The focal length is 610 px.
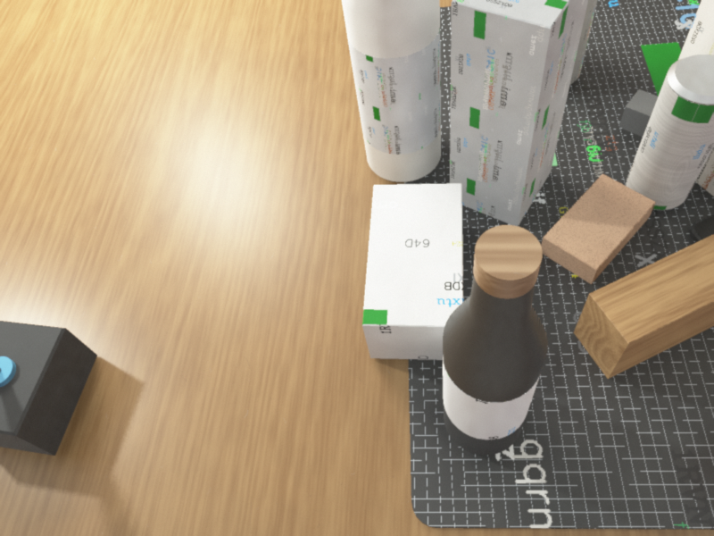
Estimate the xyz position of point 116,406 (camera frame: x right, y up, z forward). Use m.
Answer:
(-0.204, -0.117, 0.517)

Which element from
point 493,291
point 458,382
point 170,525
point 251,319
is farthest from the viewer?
point 251,319

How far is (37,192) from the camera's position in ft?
2.175

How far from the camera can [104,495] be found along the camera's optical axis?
0.478 metres

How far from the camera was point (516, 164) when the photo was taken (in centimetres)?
49.5

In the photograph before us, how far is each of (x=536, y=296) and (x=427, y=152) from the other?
0.170m

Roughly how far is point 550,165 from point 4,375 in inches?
19.61

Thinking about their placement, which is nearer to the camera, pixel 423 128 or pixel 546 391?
pixel 546 391

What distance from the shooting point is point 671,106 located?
18.16 inches

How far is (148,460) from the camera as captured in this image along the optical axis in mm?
489

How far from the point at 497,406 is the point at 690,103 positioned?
0.271 metres

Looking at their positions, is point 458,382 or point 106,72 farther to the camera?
point 106,72

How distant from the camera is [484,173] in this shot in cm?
52.7

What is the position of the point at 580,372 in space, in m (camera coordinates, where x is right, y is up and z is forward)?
(0.176, -0.082, 0.481)

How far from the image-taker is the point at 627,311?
433 mm

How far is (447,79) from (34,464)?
547mm

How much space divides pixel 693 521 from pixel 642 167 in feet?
0.921

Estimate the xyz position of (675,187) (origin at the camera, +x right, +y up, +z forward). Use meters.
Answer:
(0.270, 0.069, 0.519)

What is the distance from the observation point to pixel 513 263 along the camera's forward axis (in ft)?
0.902

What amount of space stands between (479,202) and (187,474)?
0.341 m

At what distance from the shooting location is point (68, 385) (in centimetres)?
50.7

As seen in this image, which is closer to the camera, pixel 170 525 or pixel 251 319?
pixel 170 525

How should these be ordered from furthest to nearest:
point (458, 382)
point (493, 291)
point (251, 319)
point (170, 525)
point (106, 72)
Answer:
1. point (106, 72)
2. point (251, 319)
3. point (170, 525)
4. point (458, 382)
5. point (493, 291)
